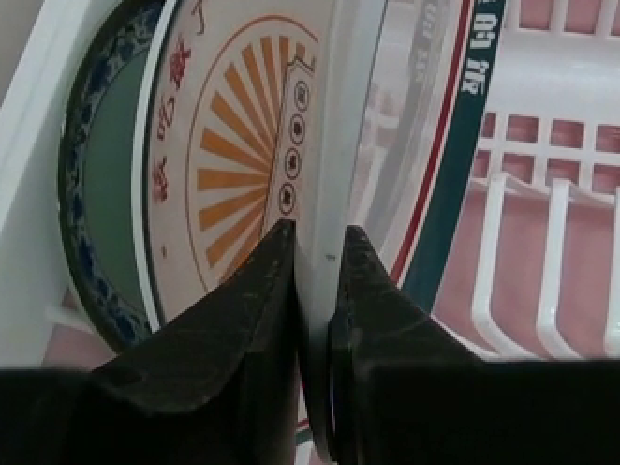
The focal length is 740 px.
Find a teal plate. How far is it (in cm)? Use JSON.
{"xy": [103, 96], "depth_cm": 22.7}
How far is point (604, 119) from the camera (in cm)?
33.0
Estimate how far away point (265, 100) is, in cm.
24.0
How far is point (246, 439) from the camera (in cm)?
6.6
